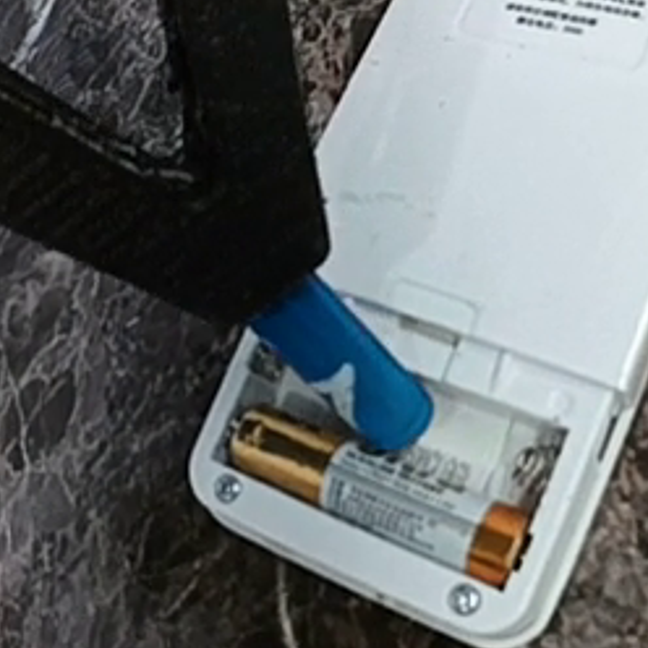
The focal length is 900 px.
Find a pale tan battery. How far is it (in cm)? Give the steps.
Pixel: (474, 534)
Opposite edges: (362, 526), (395, 454)
Span in the image = √((395 − 362)² + (526 − 454)²) = 79 px
Physical span ≈ 1.0 cm
Depth = focal length × physical span ÷ span in the image = 900 × 1.0 ÷ 79 = 11.4 cm
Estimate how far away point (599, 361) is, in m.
0.11
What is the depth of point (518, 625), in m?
0.11
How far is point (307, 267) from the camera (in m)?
0.09
